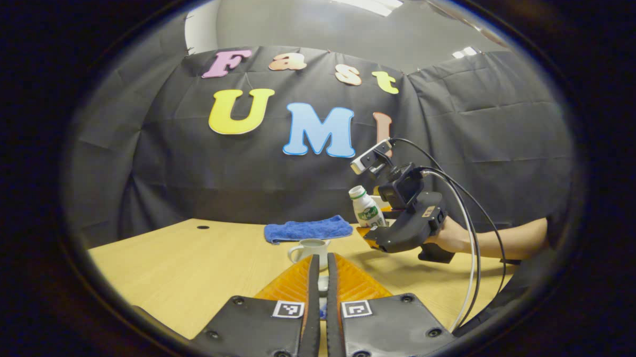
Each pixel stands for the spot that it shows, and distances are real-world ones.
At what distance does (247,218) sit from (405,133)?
107.7 cm

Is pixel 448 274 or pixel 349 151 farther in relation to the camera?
pixel 349 151

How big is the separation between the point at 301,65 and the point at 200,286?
4.098 ft

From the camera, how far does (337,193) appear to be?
836mm

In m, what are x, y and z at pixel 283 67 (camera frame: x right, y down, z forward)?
(-0.222, -0.790, 0.837)

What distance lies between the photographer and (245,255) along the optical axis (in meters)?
0.399

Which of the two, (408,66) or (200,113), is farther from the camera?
(408,66)

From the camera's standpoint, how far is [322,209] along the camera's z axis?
81.9 centimetres

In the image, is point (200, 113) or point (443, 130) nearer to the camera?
point (200, 113)

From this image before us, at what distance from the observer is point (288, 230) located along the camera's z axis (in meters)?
0.607

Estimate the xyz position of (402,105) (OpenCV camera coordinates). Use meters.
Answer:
(0.590, -0.590, 0.996)

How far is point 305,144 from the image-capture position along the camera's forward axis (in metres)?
0.809

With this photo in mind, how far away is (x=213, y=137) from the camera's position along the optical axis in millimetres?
696

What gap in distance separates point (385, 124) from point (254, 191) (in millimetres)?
842

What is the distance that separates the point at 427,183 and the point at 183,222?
4.540 feet

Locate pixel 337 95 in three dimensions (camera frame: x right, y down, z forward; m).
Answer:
(0.109, -0.549, 0.884)

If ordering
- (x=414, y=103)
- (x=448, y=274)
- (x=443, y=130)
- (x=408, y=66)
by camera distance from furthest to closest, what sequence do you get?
(x=408, y=66) → (x=414, y=103) → (x=443, y=130) → (x=448, y=274)

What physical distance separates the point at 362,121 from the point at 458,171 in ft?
2.154

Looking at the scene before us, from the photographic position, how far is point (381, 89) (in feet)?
3.186

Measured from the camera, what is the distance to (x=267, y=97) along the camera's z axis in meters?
0.785

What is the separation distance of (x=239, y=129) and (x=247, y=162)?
0.189 metres

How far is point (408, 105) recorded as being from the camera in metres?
0.984

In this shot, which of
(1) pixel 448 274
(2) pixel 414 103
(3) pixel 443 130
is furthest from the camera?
(2) pixel 414 103
